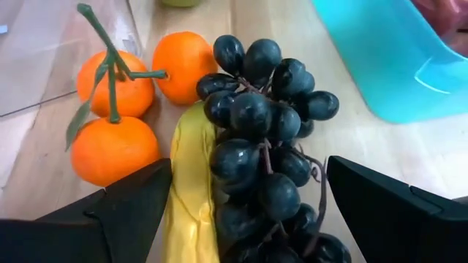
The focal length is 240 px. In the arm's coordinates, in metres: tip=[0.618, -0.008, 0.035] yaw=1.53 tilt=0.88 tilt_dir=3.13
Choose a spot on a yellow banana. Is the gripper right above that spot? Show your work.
Yellow banana: at (191, 182)
Going straight down, the gripper lands at: (255, 170)
Error right in the picture ≈ -0.027 m
Error up in the picture ≈ -0.007 m
Picture right, in the arm's axes = (cos(yaw), sin(yaw)) = (cos(1.53), sin(1.53)) = (0.041, 0.999)
Picture up, in the arm's axes = (-sin(yaw), cos(yaw)) = (-0.999, 0.041)
Move = error right * picture right + error up * picture up = -0.027 * (0.041, 0.999) + (-0.007) * (-0.999, 0.041) = (0.006, -0.027) m
Target = tip + move = (0.618, -0.008) + (0.006, -0.027) = (0.624, -0.035) m
Length of the move = sqrt(0.006^2 + (-0.027)^2) = 0.028 m
Lined up (within 0.02 m)? 0.028 >= 0.02, so no
